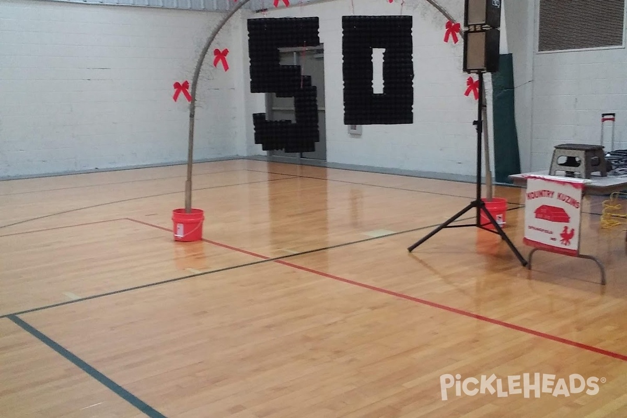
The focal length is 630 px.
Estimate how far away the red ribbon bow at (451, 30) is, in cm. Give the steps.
Edge pixels: (454, 22), (454, 43)
True size: about 18.1 cm
Apparent size = 43 - 22 = 21 px
Depth = focal length * true size / apparent size = 630 * 18.1 / 21 = 543.0 cm
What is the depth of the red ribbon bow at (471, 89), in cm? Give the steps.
Edge pixels: (471, 76), (468, 96)
True size: about 19.1 cm
Apparent size = sqrt((471 - 468)^2 + (96 - 76)^2) = 20 px
Depth = focal length * true size / apparent size = 630 * 19.1 / 20 = 601.6 cm
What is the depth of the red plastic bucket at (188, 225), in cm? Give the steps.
Edge pixels: (192, 208), (192, 241)
True size: about 27.1 cm
Apparent size = 241 - 208 = 33 px
Depth = focal length * true size / apparent size = 630 * 27.1 / 33 = 517.4 cm
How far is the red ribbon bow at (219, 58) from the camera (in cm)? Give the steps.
Edge pixels: (226, 48), (226, 71)
True size: about 17.1 cm
Apparent size = 71 - 48 = 23 px
Depth = focal length * true size / apparent size = 630 * 17.1 / 23 = 468.4 cm
